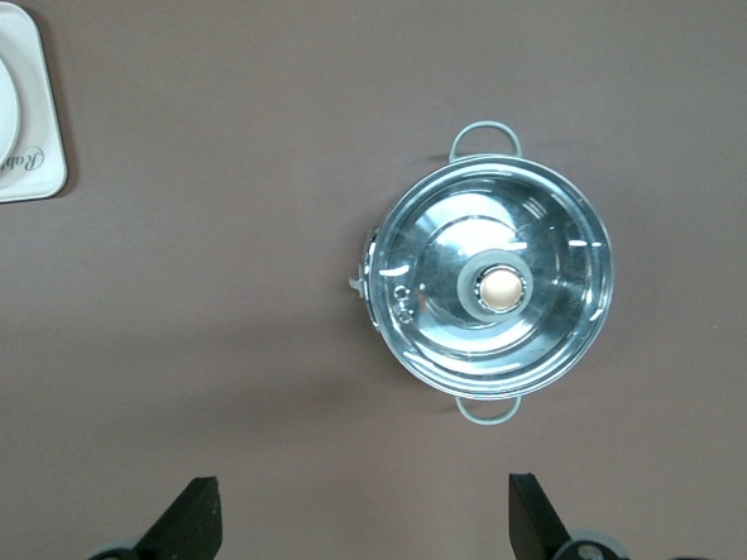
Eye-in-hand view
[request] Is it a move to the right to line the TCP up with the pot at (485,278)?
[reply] Yes.
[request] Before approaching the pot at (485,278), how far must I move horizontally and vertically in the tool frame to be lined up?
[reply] Right: 9.2 cm, up: 5.2 cm.
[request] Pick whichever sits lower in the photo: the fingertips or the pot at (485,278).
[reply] The fingertips.
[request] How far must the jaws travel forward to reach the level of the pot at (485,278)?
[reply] Approx. 27.7 cm.
